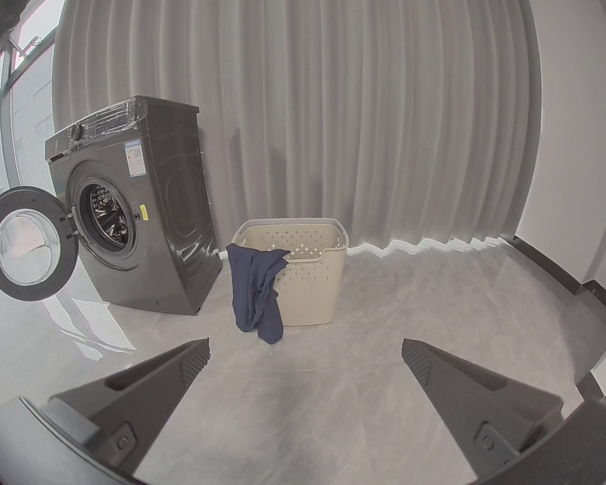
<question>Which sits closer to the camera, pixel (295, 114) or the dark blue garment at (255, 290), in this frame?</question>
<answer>The dark blue garment at (255, 290) sits closer.</answer>
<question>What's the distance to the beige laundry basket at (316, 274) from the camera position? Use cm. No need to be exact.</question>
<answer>66 cm.</answer>
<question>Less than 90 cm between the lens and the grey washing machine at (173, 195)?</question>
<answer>Yes.</answer>
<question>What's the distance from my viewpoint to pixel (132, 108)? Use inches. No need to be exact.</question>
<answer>I'd estimate 16 in.</answer>
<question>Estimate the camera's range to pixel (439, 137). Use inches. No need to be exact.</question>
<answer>Around 37 in.</answer>
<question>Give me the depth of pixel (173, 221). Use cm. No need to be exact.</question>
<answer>The depth is 65 cm.</answer>
